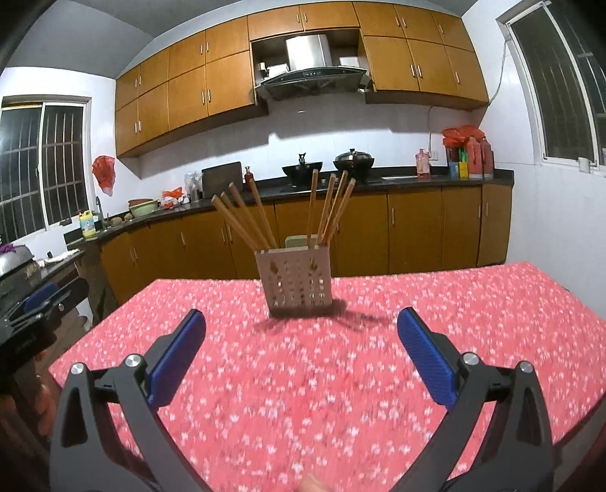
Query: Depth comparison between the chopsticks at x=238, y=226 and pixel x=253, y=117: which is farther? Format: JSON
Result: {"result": "pixel x=253, y=117"}
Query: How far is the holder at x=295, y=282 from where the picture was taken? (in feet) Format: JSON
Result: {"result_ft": 1.4}
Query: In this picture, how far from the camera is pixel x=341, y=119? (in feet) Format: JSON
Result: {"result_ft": 6.0}
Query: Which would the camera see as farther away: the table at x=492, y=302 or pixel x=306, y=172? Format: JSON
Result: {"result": "pixel x=306, y=172"}
